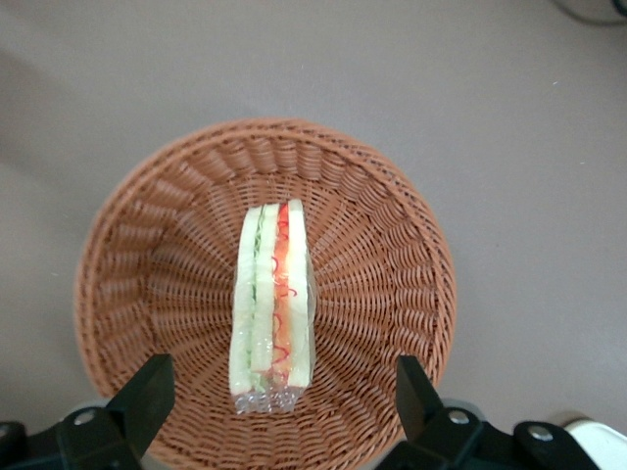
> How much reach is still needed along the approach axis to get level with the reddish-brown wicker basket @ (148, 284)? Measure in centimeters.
Approximately 16.5 cm
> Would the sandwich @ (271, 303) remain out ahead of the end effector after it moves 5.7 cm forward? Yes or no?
Yes
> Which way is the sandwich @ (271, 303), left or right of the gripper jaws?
Left
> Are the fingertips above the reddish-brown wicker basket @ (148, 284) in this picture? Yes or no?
No
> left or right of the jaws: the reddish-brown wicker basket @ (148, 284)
Left
